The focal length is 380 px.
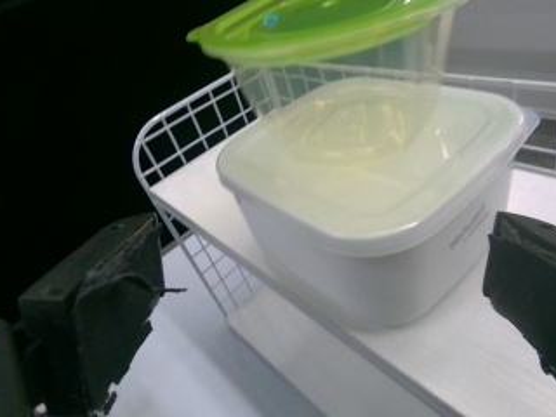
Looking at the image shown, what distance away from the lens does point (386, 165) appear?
15.6 cm

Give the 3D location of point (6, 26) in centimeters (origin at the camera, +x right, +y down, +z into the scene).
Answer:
(-61.7, -41.3, 87.4)

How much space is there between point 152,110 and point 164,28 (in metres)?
0.230

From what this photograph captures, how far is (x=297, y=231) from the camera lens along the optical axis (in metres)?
0.148

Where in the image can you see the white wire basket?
(185, 174)

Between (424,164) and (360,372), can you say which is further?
(360,372)

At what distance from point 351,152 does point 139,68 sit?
3.487 ft

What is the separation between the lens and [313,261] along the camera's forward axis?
0.167m

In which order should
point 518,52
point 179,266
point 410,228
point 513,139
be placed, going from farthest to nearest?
point 518,52
point 179,266
point 513,139
point 410,228

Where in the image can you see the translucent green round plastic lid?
(318, 25)

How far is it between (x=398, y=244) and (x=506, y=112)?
0.285 ft

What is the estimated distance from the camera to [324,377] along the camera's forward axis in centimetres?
35.2

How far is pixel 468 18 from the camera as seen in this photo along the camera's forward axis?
1522 mm

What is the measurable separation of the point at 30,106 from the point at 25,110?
0.015 m

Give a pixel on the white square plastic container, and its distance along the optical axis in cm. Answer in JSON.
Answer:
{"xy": [358, 252], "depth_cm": 12.8}

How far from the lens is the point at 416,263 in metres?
0.136

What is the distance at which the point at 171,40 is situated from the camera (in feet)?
3.587

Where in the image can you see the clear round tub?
(341, 82)

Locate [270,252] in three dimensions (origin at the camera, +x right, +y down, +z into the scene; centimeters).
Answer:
(-0.4, 2.5, 21.3)

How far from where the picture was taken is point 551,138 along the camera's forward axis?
1466 millimetres

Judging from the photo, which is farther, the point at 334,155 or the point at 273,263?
the point at 273,263
